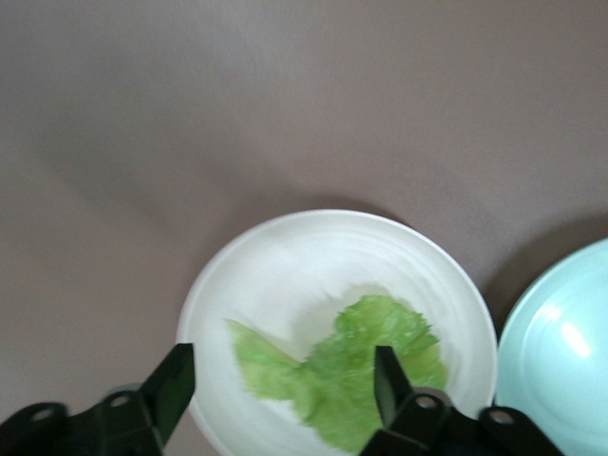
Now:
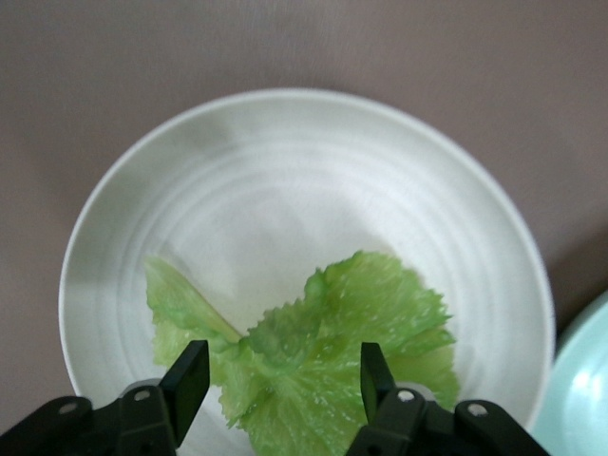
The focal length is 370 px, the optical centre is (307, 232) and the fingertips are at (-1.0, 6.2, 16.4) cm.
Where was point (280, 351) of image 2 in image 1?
[326, 368]
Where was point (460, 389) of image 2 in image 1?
[447, 371]
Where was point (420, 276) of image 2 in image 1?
[407, 302]
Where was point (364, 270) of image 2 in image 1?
[369, 306]
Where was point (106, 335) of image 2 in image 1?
[205, 379]
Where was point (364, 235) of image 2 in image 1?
[365, 283]
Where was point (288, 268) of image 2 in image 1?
[320, 313]
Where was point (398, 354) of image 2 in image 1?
[402, 356]
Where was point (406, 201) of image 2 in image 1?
[387, 257]
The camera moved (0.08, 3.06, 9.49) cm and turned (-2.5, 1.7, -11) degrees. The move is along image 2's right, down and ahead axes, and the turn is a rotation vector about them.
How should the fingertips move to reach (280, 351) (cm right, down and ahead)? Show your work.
Match in image 1: (326, 368)
Lens distortion: small
With the camera's turn undone = (326, 368) rotated by (2.5, -1.7, 11) degrees = (291, 350)
Parallax in x = 291 - 280 = 11 px
Pixels from centre = 291 - 307 = -16 px
Depth = (focal length * move right - pixels from centre * move ahead) / parallax = (370 * 0.08 - (-16) * 9.49) / 11 = (29.6 - (-151.84)) / 11 = 181.44 / 11 = 16.5 cm
Right of the camera = (x - centre x) * depth / focal length = (280 - 307) * 16.5 / 370 = -1.2 cm
Down from the camera = (y - centre y) * depth / focal length = (351 - 232) * 16.5 / 370 = 5.3 cm
From the fingertips = (right, down, depth) - fingertips = (-1.2, 5.3, 16.5) - (-1.0, 6.2, 16.4) = (-0.2, -0.9, 0.1) cm
If I closed now, would that point be between the fingertips? yes
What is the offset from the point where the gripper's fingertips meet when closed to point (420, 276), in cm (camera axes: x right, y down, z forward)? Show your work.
Match in image 1: (407, 302)
Lens distortion: small
With the camera's turn undone = (407, 302) rotated by (2.5, -1.7, 11) degrees = (381, 301)
Parallax in x = 381 - 420 = -39 px
Pixels from centre = 381 - 307 = 74 px
Depth = (focal length * move right - pixels from centre * move ahead) / parallax = (370 * 0.08 - 74 * 9.49) / (-39) = (29.6 - 702.26) / (-39) = -672.66 / (-39) = 17.2 cm
Right of the camera = (x - centre x) * depth / focal length = (420 - 307) * 17.2 / 370 = 5.3 cm
Down from the camera = (y - centre y) * depth / focal length = (276 - 232) * 17.2 / 370 = 2.0 cm
From the fingertips = (right, down, depth) - fingertips = (5.3, 2.0, 17.2) - (-1.0, 6.2, 16.4) = (6.3, -4.2, 0.8) cm
If I closed now, would that point be between the fingertips? no
